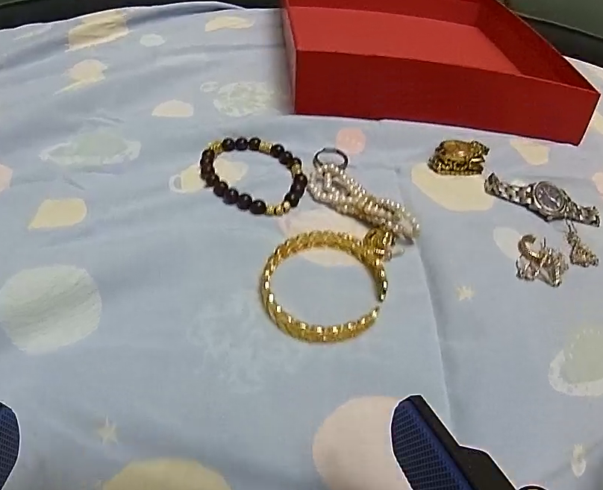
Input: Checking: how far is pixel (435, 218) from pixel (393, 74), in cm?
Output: Around 10.3 cm.
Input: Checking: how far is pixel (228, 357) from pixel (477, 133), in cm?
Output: Around 24.1 cm.
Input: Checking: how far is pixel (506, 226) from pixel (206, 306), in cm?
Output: Around 17.3 cm.
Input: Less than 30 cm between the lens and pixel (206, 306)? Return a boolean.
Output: True
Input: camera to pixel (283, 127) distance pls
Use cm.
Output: Roughly 29.0 cm.
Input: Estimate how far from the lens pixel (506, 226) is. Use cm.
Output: I'd estimate 25.0 cm.
